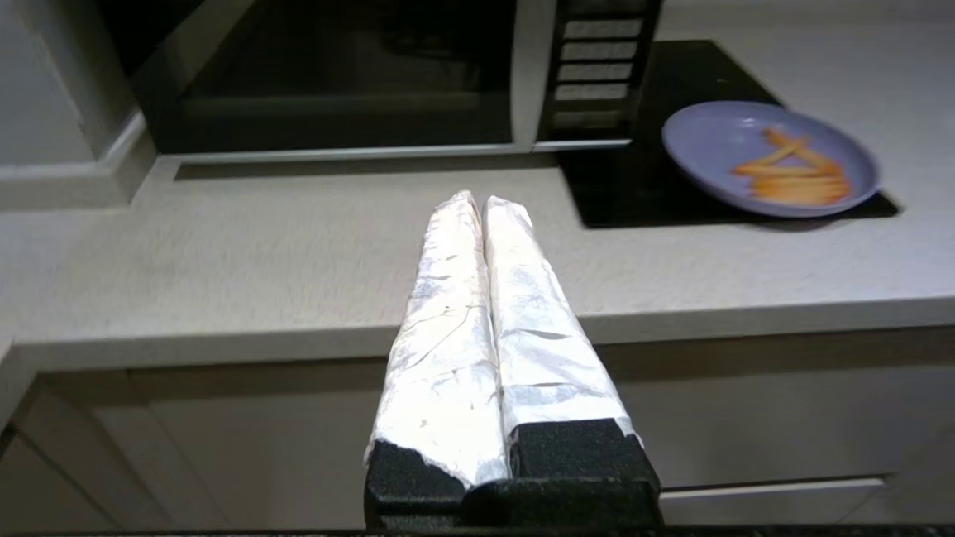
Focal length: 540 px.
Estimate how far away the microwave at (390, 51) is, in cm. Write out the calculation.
Real span: about 48.2 cm
Endpoints: (116, 51), (649, 51)
Span in the image = 649 - 116 = 533 px
Depth = focal length * real span / span in the image = 540 * 48.2 / 533 = 48.8 cm
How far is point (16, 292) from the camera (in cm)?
47.2
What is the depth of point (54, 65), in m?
0.473
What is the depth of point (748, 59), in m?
0.761
